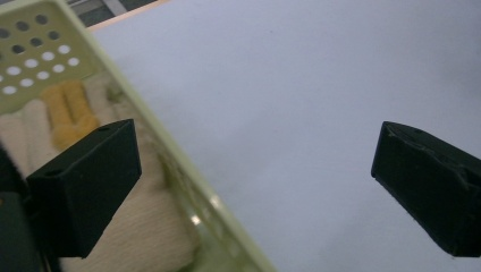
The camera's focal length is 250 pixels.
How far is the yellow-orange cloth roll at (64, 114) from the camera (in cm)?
20.2
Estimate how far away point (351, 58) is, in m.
0.299
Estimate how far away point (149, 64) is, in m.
0.281
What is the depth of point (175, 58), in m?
0.287
